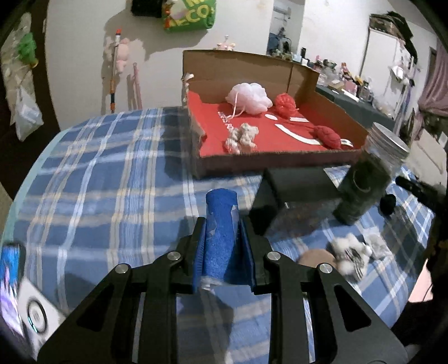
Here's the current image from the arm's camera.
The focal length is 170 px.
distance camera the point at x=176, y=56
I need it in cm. The camera is 92.9 centimetres from the point at x=176, y=56.
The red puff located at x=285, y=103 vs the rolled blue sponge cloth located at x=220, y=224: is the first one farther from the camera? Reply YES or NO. YES
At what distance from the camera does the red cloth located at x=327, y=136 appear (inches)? That's 12.0 inches.
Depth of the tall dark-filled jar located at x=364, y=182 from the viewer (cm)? Somewhere near 14.5 centimetres.
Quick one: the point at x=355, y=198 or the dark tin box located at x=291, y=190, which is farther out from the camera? My answer is the point at x=355, y=198.
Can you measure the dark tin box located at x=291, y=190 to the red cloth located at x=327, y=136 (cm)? Estimated: 26.3 centimetres.
